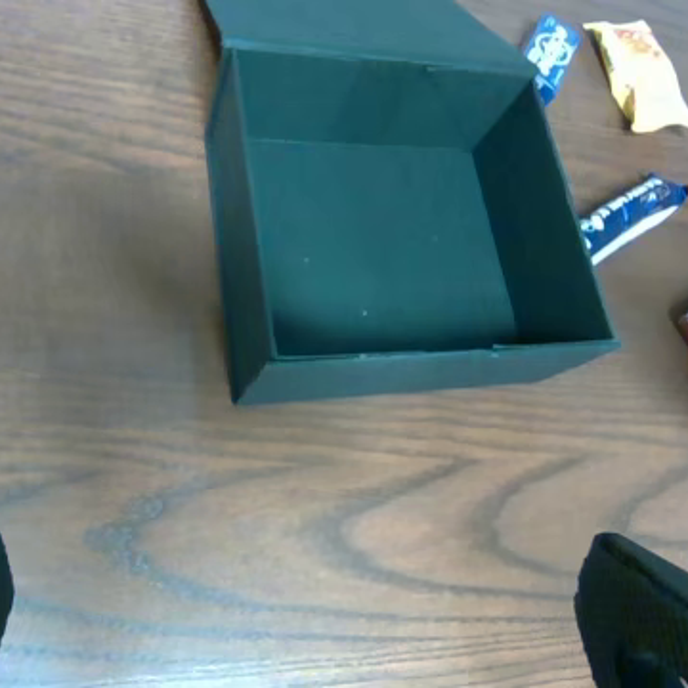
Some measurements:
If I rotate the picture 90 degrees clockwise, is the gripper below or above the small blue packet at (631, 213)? Above.
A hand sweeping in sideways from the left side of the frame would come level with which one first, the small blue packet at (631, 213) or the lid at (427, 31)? The lid.
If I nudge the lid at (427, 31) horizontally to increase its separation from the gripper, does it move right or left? Right.
